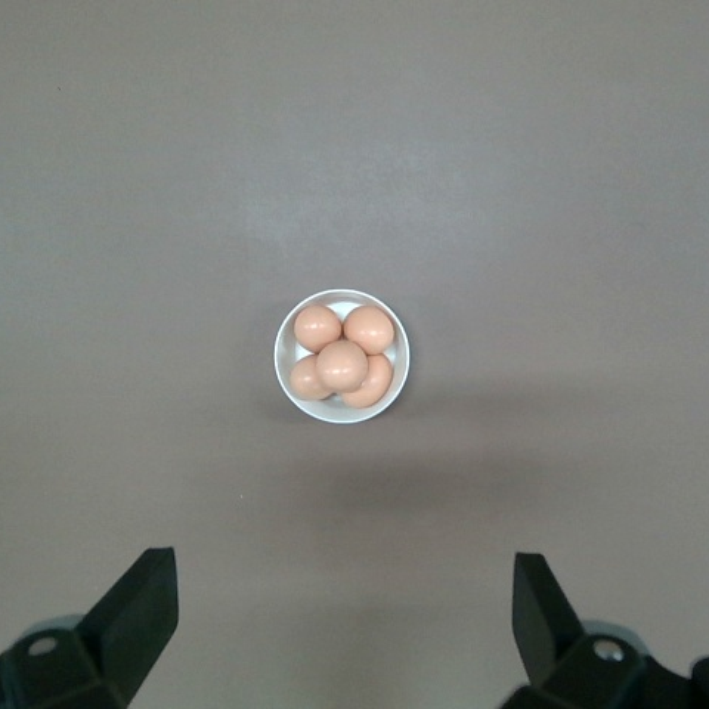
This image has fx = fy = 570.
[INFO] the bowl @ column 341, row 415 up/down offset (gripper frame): 3.5 cm down.
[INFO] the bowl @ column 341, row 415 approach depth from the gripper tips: 35.5 cm.
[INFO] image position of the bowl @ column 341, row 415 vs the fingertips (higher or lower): Higher.
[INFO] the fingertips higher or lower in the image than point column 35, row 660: Higher.
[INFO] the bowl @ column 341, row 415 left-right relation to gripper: Left.
